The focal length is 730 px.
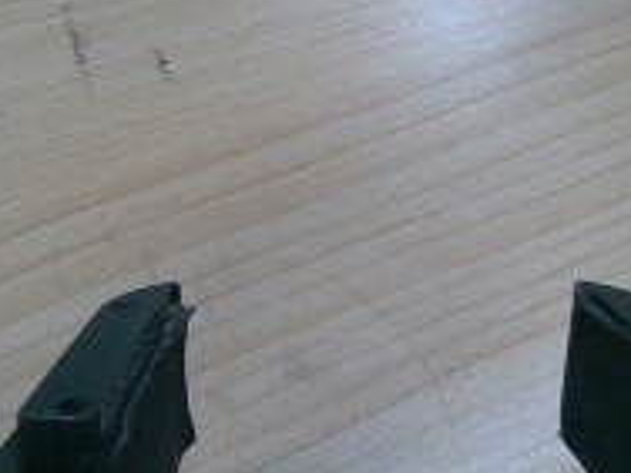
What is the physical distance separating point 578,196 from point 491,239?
0.025 meters

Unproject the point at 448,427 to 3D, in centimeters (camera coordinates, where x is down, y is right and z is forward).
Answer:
(3.6, 2.5, 13.5)

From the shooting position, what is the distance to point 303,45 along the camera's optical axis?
0.207 meters

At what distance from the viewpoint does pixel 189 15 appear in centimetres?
21.7

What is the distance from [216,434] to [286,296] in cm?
3.4

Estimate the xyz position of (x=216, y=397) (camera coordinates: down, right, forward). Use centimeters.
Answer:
(3.2, -1.9, 14.1)

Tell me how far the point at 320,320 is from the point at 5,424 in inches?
2.59

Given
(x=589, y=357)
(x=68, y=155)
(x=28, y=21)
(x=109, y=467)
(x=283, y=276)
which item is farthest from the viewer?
(x=28, y=21)

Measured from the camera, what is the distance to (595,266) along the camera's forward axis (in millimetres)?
158

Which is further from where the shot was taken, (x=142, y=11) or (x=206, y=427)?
(x=142, y=11)

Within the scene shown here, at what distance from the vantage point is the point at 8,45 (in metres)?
0.212

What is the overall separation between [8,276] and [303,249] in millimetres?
66

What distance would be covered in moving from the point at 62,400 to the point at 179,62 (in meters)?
0.149

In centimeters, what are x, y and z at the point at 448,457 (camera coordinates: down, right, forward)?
(4.1, 2.4, 13.2)

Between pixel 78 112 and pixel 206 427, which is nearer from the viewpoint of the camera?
pixel 206 427

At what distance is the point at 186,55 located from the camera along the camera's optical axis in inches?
8.10

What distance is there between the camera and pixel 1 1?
225mm

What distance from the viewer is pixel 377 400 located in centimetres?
13.9

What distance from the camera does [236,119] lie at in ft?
0.621

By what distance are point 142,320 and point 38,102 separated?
13.0 cm

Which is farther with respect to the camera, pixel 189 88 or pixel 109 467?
pixel 189 88

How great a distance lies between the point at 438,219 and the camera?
0.547 feet

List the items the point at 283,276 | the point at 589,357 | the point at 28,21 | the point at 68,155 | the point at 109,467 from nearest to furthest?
the point at 109,467 → the point at 589,357 → the point at 283,276 → the point at 68,155 → the point at 28,21
